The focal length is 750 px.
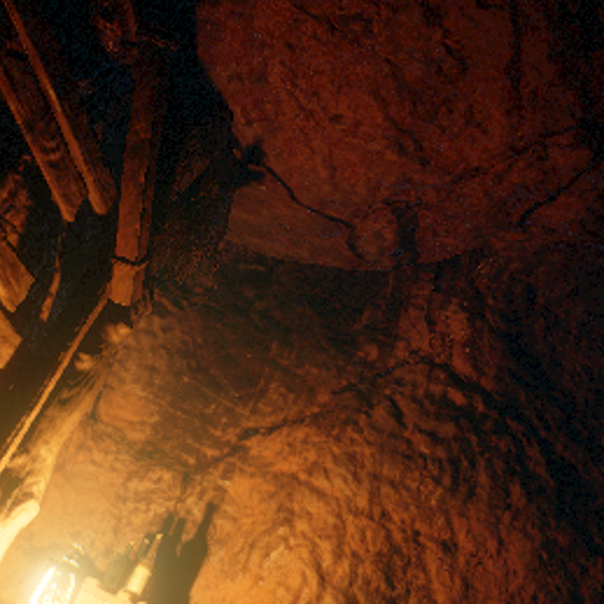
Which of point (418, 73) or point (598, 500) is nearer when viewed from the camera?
point (418, 73)

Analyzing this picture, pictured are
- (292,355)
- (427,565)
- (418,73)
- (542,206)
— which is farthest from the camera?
(292,355)

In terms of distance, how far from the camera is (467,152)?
540 centimetres

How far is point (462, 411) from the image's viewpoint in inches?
248

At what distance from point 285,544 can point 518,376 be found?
238cm

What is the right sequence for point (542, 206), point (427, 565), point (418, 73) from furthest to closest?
point (427, 565), point (542, 206), point (418, 73)

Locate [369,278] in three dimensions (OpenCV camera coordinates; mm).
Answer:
(645, -240, 7281)

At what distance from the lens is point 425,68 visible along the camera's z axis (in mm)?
4894

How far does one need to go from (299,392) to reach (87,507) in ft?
6.89

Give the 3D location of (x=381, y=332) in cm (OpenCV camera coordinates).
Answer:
(72, 26, 692)

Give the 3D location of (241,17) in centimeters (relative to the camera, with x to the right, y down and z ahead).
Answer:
(-43, -202, 518)

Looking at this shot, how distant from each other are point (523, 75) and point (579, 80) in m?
0.32

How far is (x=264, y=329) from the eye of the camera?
728 centimetres

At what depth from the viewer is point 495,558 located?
19.4 ft

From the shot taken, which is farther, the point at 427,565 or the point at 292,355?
the point at 292,355

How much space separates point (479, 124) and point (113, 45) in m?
2.52

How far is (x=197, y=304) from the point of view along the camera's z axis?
7.36m

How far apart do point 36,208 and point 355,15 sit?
2472mm

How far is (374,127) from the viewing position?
5456 millimetres

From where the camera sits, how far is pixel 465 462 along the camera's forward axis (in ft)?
20.1

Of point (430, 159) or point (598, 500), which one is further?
point (598, 500)

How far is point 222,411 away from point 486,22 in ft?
13.3

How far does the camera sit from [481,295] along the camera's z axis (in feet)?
21.0
